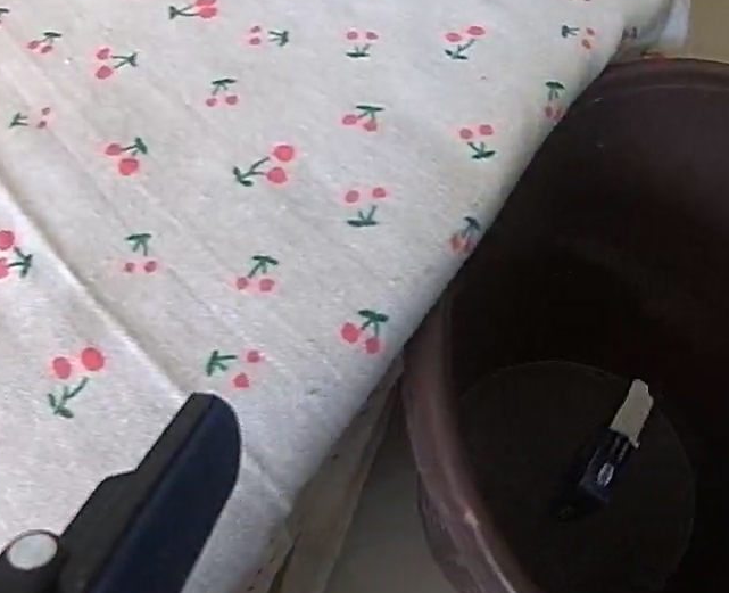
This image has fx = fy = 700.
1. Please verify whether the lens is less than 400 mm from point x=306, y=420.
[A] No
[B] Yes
[B]
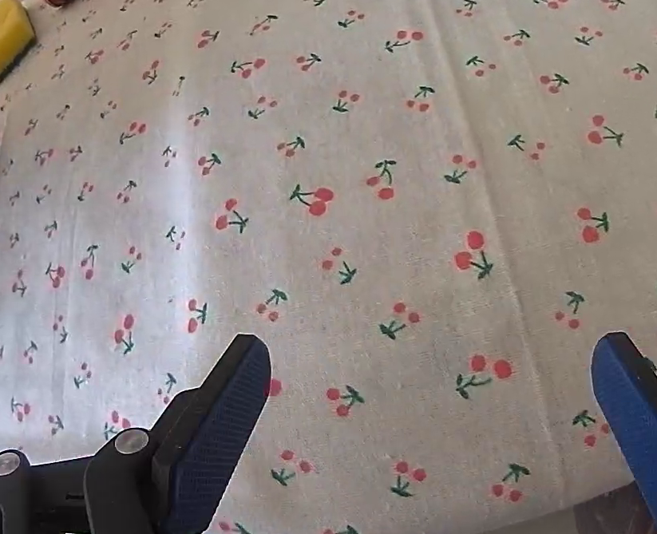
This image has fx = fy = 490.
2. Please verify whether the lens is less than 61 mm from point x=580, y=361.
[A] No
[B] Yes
[A]
